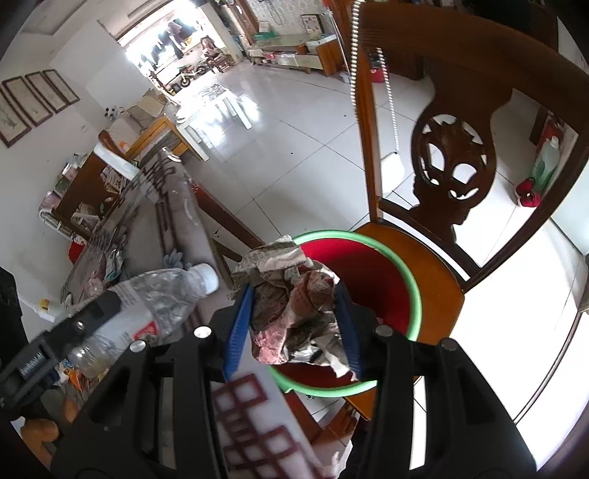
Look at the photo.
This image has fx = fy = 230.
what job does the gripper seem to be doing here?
Putting trash in a tub
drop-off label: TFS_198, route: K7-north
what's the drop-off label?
The drop-off label is TFS_198.
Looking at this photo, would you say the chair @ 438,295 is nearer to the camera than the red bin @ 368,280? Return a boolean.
False
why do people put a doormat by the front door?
It catches dirt and water from shoes before they get inside.
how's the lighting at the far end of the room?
Bright, with floor glare
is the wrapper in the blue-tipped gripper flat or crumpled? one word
Crumpled
